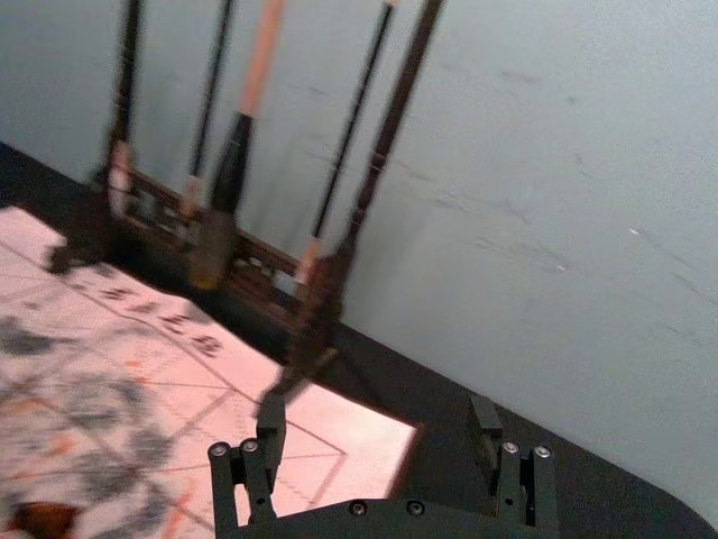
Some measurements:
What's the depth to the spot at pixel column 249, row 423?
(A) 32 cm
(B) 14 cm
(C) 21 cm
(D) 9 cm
(A)
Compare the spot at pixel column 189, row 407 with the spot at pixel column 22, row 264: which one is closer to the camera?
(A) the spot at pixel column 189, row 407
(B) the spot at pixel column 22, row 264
(A)
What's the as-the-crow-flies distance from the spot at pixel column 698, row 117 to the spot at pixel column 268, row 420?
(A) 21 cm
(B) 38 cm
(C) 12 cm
(B)
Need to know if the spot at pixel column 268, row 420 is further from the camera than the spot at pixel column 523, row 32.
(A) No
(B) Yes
(A)
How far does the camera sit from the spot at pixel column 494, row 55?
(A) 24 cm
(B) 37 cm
(B)
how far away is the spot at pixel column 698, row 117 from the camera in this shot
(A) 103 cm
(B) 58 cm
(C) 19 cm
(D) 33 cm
(D)
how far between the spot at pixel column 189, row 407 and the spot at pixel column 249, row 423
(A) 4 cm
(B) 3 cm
(A)
